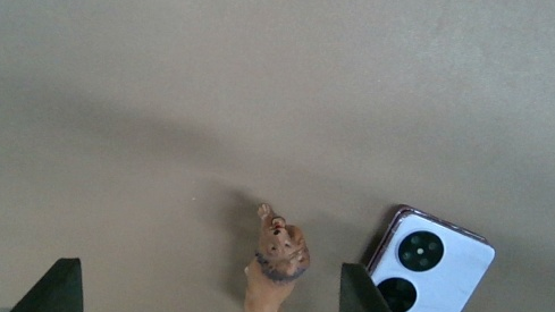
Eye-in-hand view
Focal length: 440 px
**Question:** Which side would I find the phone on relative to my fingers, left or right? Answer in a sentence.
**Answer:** The side of the gripper that the phone is on is the right.

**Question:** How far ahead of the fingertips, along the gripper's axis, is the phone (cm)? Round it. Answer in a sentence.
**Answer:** Depth-wise, along the approach, the phone lies in front of the fingers by 14 centimeters.

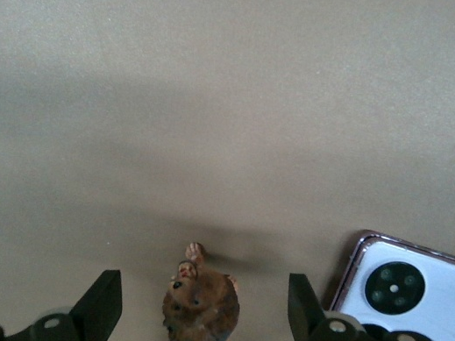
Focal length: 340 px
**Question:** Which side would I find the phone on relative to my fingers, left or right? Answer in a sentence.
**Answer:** The side of the gripper that the phone is on is the right.

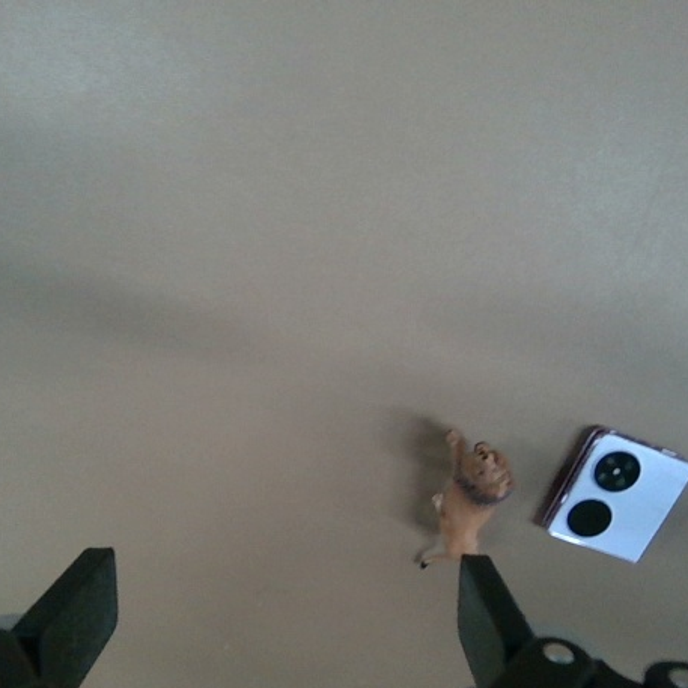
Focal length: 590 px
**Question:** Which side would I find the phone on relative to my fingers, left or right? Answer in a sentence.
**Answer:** The side of the gripper that the phone is on is the right.

